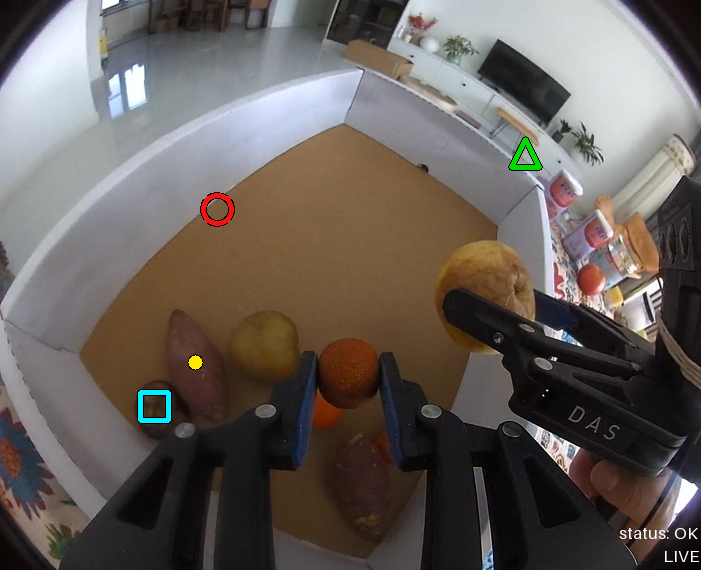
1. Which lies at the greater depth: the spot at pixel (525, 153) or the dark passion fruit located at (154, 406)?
The spot at pixel (525, 153) is the farther one.
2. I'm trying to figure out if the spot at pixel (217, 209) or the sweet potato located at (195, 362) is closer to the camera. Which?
The sweet potato located at (195, 362) sits closer.
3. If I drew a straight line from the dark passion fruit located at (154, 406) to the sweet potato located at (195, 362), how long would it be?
Estimated: 44 millimeters.
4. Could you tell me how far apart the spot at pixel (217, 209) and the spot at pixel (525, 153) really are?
Close to 2851 millimeters.
